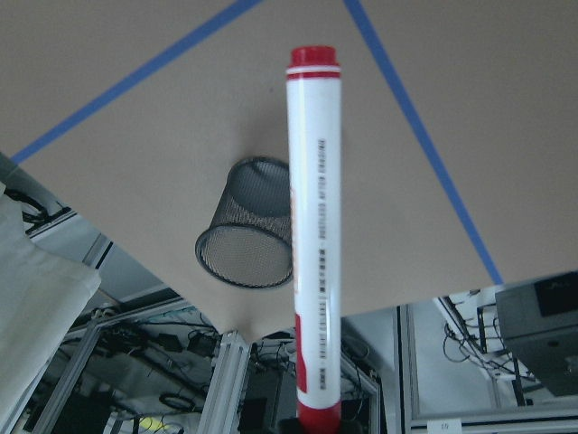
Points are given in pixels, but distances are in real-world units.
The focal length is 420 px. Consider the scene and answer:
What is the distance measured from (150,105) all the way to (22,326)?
0.810 m

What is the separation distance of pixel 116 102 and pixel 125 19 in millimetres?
82

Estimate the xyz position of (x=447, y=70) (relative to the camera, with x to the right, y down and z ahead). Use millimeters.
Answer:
(122, -115, 323)

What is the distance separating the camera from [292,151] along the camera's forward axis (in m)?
0.114

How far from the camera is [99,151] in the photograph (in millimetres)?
435

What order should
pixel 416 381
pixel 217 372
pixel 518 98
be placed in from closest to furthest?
pixel 518 98 < pixel 217 372 < pixel 416 381

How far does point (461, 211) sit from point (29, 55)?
427mm

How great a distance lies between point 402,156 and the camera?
0.387 metres

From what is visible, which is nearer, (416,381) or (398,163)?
(398,163)

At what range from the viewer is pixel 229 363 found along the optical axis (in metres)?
0.619

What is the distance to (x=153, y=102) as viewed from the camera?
38.3 centimetres

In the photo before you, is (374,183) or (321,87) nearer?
(321,87)

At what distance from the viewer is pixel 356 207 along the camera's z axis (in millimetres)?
441

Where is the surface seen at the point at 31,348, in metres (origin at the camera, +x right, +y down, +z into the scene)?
(-0.568, 0.286, 0.920)

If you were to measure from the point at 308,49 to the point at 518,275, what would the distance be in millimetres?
454

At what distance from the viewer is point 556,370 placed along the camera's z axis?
1483 mm

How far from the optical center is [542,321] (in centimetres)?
139.4

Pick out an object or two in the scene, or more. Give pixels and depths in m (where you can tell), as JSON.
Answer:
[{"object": "red-capped marker", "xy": [314, 234], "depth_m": 0.117}, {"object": "mesh cup", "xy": [248, 227]}]
